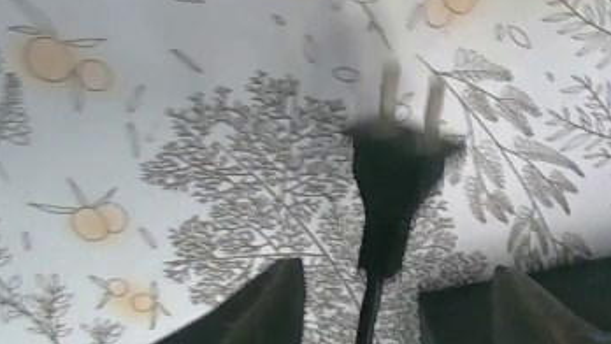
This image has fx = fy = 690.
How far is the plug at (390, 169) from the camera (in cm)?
19.9
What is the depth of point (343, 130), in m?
0.196
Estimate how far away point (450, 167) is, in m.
0.209
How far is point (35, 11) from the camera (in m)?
0.165
